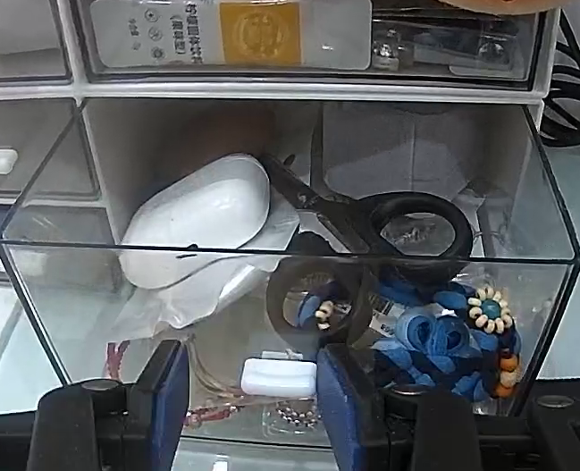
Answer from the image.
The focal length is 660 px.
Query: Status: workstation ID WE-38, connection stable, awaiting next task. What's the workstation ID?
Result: WE-38
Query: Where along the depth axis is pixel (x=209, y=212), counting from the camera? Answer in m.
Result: The camera sees pixel (x=209, y=212) at a depth of 0.22 m.
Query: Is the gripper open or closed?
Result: Open
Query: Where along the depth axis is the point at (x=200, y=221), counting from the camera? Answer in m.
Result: The point at (x=200, y=221) has a depth from the camera of 0.22 m.
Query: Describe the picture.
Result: An open clear-fronted drawer holds black-handled scissors, a smooth white rounded object, a blue braided item with beads and other small things, with gripper fingers in front of it.
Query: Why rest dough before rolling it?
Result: Resting relaxes the gluten, so the dough rolls out more easily without springing back.
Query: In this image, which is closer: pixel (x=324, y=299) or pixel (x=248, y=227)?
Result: Between pixel (x=248, y=227) and pixel (x=324, y=299), the nearer to the camera turns out to be pixel (x=324, y=299).
